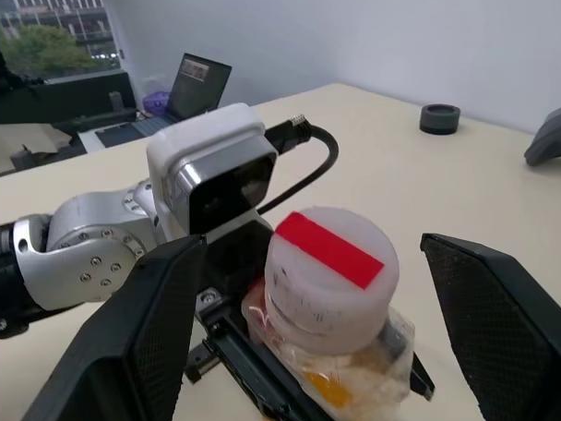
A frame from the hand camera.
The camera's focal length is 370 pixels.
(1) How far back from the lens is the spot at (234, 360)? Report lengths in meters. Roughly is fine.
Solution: The depth is 0.14 meters.
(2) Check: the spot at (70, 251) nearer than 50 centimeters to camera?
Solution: Yes
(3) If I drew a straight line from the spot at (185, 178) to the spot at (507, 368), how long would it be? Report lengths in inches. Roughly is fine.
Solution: Somewhere around 4 inches.
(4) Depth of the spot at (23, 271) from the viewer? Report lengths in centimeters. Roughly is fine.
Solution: About 18 centimeters.
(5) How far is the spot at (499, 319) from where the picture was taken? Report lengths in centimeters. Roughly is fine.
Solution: The depth is 7 centimeters.
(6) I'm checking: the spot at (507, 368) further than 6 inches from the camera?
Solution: No
